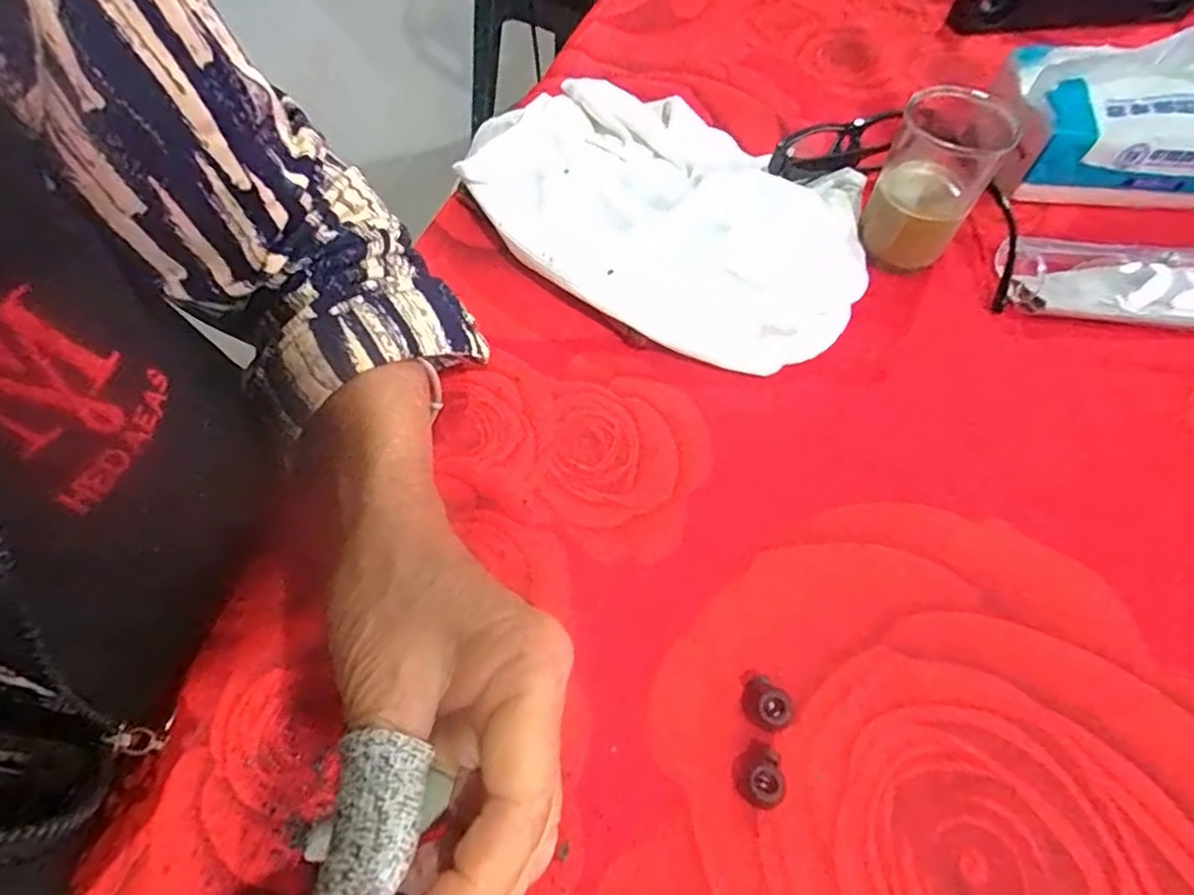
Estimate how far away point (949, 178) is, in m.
0.312
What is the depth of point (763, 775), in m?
0.216
